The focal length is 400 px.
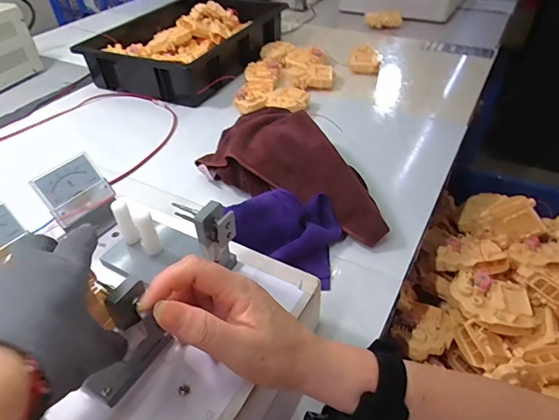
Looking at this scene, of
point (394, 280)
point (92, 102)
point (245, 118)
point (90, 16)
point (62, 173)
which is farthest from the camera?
point (90, 16)

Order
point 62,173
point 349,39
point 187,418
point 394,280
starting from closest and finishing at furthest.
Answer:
point 187,418 < point 62,173 < point 394,280 < point 349,39

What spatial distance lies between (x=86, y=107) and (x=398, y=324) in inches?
27.85

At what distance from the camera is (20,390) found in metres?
0.15

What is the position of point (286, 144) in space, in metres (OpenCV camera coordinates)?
(0.010, -0.090, 0.554)

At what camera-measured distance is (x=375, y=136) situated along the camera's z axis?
2.345 feet

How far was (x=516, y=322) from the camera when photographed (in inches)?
19.35

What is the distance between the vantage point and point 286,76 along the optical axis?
2.842 ft

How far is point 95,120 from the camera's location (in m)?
0.77

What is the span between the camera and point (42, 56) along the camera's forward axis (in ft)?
3.42

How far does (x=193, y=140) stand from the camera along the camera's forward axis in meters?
0.71

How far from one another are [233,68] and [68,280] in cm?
81.4

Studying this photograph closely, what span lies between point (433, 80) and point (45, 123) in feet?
3.31

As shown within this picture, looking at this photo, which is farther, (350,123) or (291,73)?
(291,73)

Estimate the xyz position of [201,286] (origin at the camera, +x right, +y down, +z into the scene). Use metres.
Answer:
(-0.053, 0.052, 0.271)

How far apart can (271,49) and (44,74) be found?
57.3 centimetres

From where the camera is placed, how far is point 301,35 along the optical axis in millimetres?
1265

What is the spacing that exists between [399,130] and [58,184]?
1.862 ft

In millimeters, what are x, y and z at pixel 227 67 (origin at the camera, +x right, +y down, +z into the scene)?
(-122, -334, 933)

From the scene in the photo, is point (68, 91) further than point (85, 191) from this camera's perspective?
Yes

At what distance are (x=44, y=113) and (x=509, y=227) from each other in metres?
0.88

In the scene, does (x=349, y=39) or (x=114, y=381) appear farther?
(x=349, y=39)

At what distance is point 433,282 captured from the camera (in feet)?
1.97
